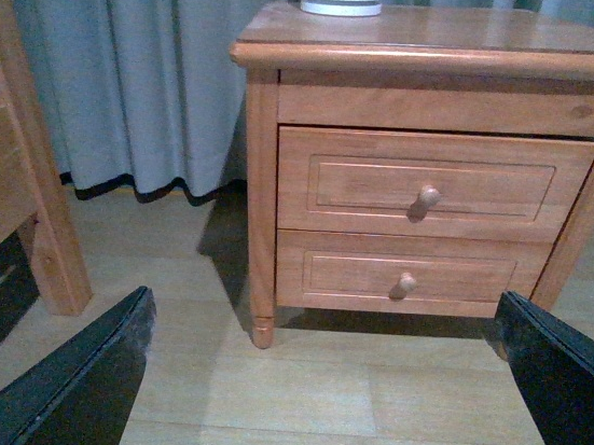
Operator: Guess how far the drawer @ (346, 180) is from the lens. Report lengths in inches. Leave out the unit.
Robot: 20.4
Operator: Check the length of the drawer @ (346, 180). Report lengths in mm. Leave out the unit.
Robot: 354
